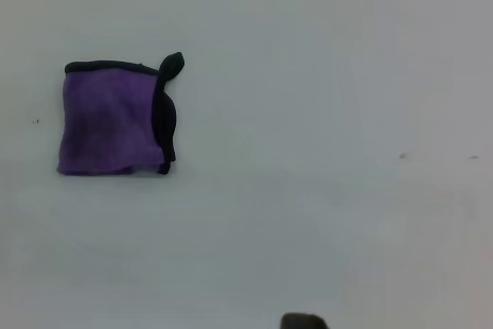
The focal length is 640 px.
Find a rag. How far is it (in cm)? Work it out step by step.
Location: (117, 121)
Endpoints: (64, 109), (176, 117)
Size in the image = √((176 - 64)² + (117 - 109)²) = 112 px
Real size ≈ 10.4 cm
Distance = focal length · real size / size in the image = 640 · 10.4 / 112 = 59.4 cm
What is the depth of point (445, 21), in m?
0.657
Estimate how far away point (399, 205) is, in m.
0.545
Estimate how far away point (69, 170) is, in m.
0.563
